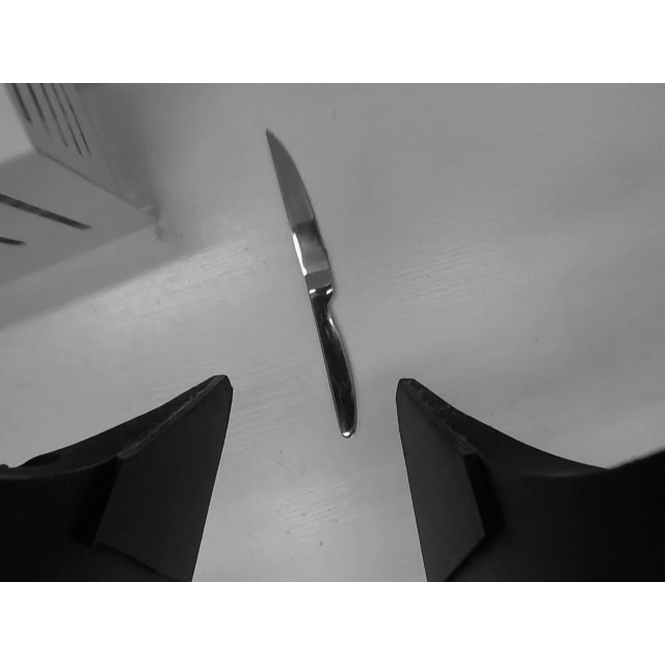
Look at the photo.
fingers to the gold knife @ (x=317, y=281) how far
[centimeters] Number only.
14.0

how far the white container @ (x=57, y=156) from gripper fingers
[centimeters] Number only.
14.0

